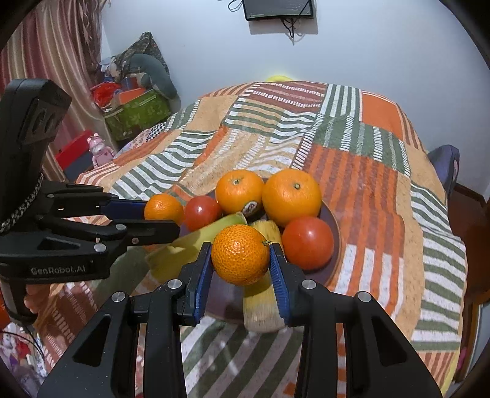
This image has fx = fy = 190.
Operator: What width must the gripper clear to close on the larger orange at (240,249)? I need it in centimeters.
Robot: about 3.3 centimeters
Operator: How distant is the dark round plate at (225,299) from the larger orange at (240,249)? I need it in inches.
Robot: about 3.7 inches
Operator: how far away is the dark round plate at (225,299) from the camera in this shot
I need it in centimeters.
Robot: about 16.2 centimeters
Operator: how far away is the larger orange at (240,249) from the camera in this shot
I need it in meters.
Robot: about 0.098 meters
